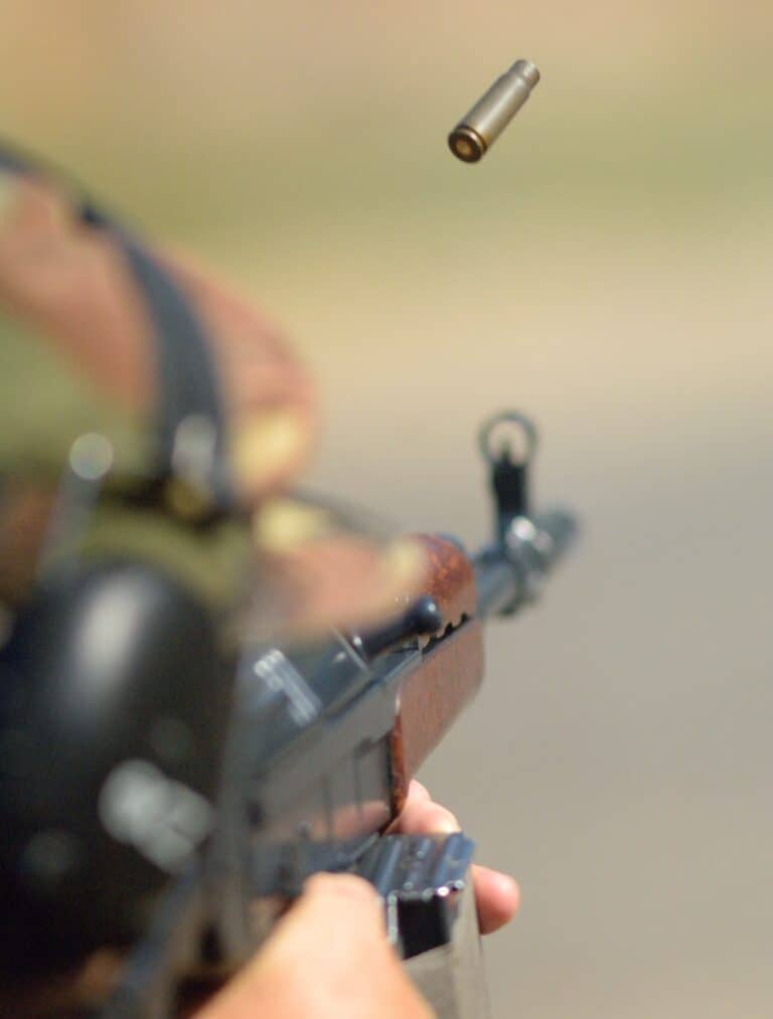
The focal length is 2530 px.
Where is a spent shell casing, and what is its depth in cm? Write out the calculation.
Pixel: (492, 112)
Endpoints: (457, 156), (532, 64)
Size in pixels = sqrt((532 - 457)^2 + (156 - 64)^2) = 119 px
Physical size ≈ 3.3 cm
Distance = focal length * physical size / size in pixels = 2530 * 3.3 / 119 = 70.2 cm
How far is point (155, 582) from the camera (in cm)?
49.3
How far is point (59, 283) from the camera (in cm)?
49.8
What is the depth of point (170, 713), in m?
0.50
